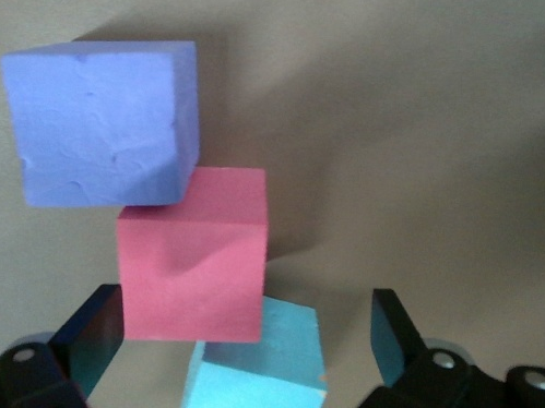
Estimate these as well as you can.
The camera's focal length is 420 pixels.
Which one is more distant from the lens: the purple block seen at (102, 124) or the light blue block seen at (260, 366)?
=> light blue block
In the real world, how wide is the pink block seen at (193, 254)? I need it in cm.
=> 6.0
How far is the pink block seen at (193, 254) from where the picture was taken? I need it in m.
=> 0.170
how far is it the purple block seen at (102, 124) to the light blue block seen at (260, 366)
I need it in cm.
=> 13.2
